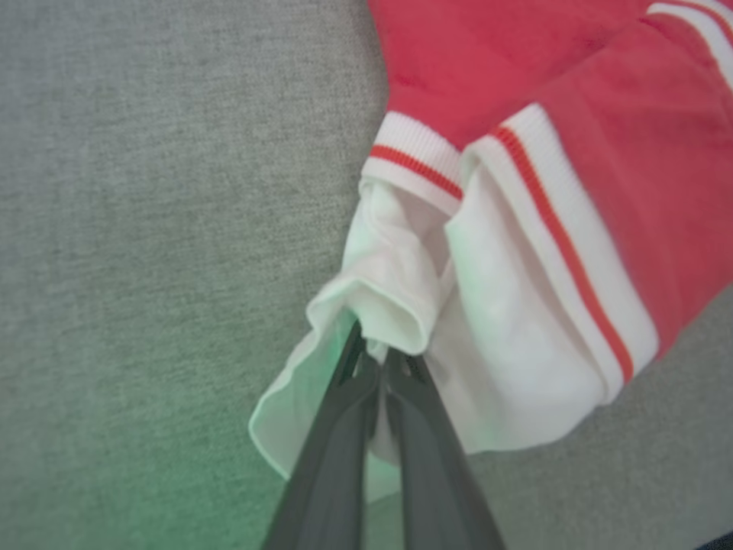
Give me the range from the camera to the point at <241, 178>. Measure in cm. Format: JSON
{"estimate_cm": 10.2}
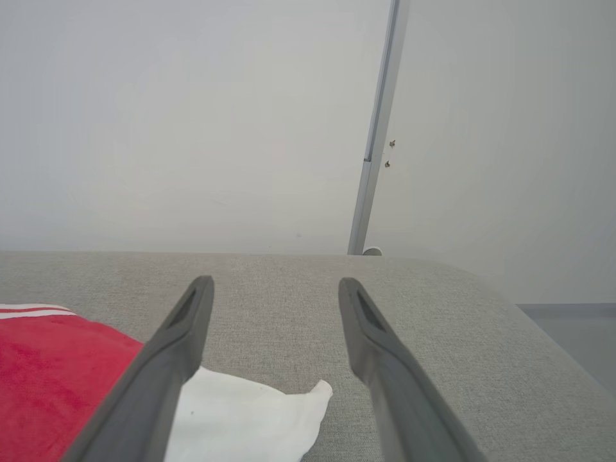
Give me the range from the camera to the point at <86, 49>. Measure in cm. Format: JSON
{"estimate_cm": 39.3}
